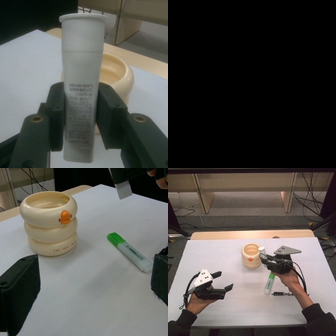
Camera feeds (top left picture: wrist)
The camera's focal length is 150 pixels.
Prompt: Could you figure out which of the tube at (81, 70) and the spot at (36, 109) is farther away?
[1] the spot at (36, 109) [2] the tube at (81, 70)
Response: 1

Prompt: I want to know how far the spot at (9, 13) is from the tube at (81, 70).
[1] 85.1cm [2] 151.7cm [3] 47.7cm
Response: 1

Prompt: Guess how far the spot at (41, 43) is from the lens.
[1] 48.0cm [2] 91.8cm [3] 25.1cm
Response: 1

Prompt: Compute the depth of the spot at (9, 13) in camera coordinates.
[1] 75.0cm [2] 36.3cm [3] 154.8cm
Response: 1

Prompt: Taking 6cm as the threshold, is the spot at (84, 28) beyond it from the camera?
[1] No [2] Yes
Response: 2

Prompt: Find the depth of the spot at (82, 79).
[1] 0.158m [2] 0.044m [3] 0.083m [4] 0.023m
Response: 3

